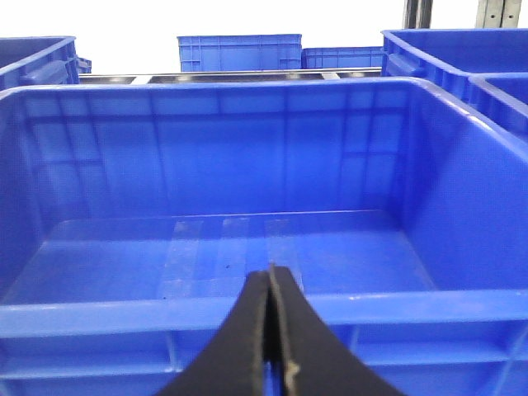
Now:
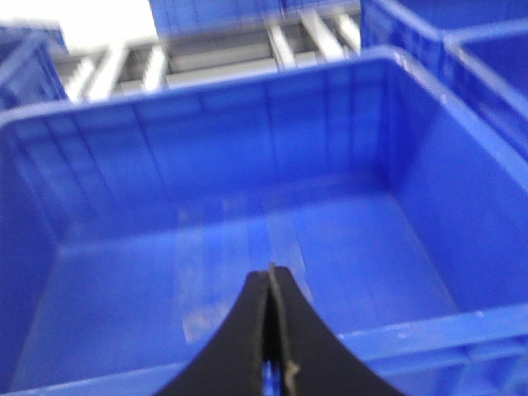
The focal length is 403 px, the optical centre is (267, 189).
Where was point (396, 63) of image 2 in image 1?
[421, 86]
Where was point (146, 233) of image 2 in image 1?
[138, 237]
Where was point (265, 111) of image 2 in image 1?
[282, 125]
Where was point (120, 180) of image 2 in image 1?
[122, 178]
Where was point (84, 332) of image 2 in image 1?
hidden
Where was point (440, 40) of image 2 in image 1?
[465, 75]
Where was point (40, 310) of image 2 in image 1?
[6, 298]
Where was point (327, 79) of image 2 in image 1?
[348, 99]
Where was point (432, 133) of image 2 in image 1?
[456, 154]
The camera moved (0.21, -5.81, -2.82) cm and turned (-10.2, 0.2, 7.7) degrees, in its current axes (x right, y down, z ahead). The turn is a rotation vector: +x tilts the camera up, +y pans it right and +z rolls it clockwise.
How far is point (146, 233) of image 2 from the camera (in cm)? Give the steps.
Match in image 1: (138, 237)
Lens distortion: small
Corrected for the turn = (138, 237) rotated by (10.2, -0.2, -7.7) degrees = (140, 182)
Parallax in y = 182 - 233 = -51 px
Pixels from centre = 182 - 189 = -7 px
Depth = (focal length · move down - pixels from centre · move ahead) / parallax = (403 · (-5.81) - (-7) · (-2.82)) / (-51) = (-2341.43 - 19.74) / (-51) = -2361.17 / (-51) = 46.3 cm
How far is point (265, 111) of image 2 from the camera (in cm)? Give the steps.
Match in image 1: (282, 125)
Lens distortion: small
Corrected for the turn = (282, 125) rotated by (10.2, -0.2, -7.7) degrees = (267, 47)
Parallax in y = 47 - 111 = -64 px
Pixels from centre = 47 - 189 = -142 px
Depth = (focal length · move down - pixels from centre · move ahead) / parallax = (403 · (-5.81) - (-142) · (-2.82)) / (-64) = (-2341.43 - 400.44) / (-64) = -2741.87 / (-64) = 42.8 cm
